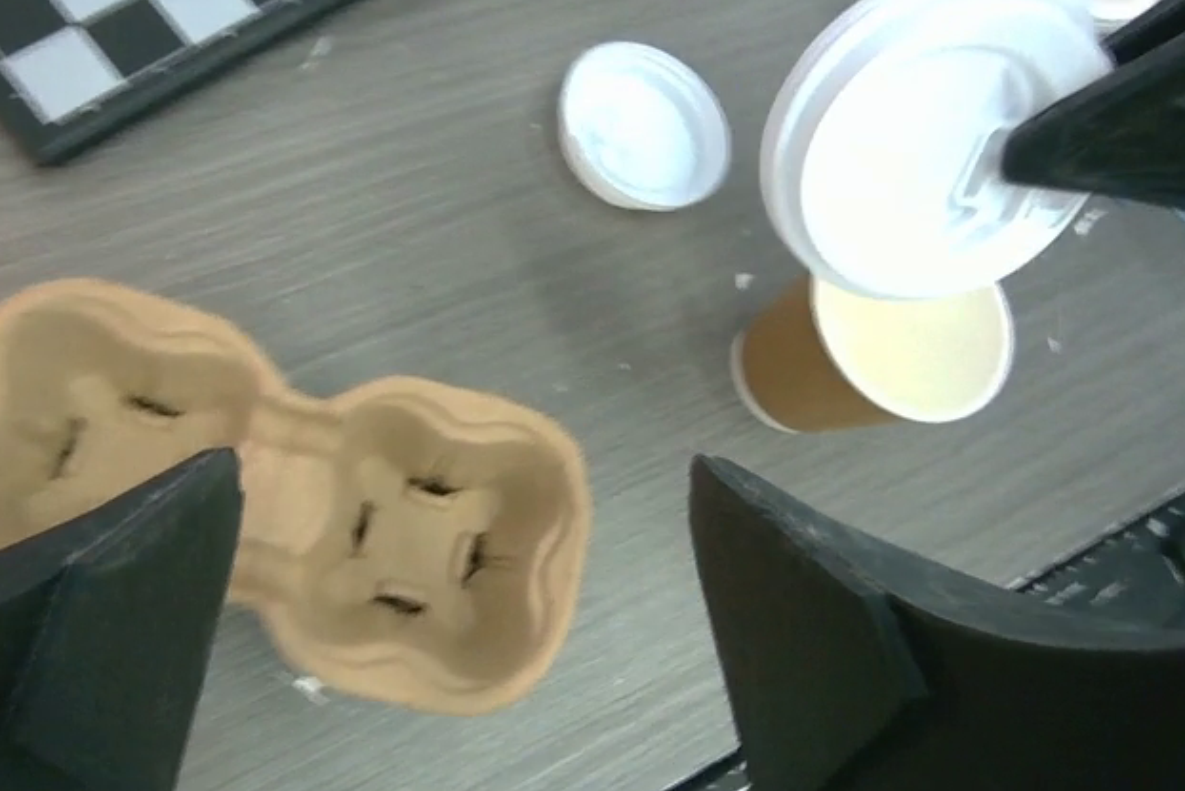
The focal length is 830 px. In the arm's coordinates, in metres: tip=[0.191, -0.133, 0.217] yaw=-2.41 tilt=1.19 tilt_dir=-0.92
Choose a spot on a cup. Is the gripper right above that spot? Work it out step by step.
Cup: pixel (848, 361)
Spot straight below the gripper: (378, 555)
Error right in the picture ≈ 0.168 m
Error up in the picture ≈ 0.069 m
Picture right, in the arm's axes = (cos(yaw), sin(yaw)) = (cos(-2.41), sin(-2.41)) = (-0.744, -0.668)
Picture up, in the arm's axes = (-sin(yaw), cos(yaw)) = (0.668, -0.744)
Move = error right × picture right + error up × picture up = 0.168 × (-0.744, -0.668) + 0.069 × (0.668, -0.744) = (-0.079, -0.164) m
Target = tip + move = (0.191, -0.133) + (-0.079, -0.164) = (0.112, -0.297) m
Length of the move = √((-0.079)² + (-0.164)²) = 0.182 m
Lined up (within 0.02 m)? 0.182 ≥ 0.02, so no
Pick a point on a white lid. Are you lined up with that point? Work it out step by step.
White lid: pixel (641, 113)
Spot straight below the gripper: (378, 555)
Error right in the picture ≈ 0.127 m
Error up in the picture ≈ 0.226 m
Picture right, in the arm's axes = (cos(yaw), sin(yaw)) = (cos(-2.41), sin(-2.41)) = (-0.744, -0.668)
Picture up, in the arm's axes = (-sin(yaw), cos(yaw)) = (0.668, -0.744)
Move = error right × picture right + error up × picture up = 0.127 × (-0.744, -0.668) + 0.226 × (0.668, -0.744) = (0.056, -0.253) m
Target = tip + move = (0.191, -0.133) + (0.056, -0.253) = (0.247, -0.386) m
Length of the move = √(0.056² + (-0.253)²) = 0.259 m
Lined up (within 0.02 m)? 0.259 ≥ 0.02, so no
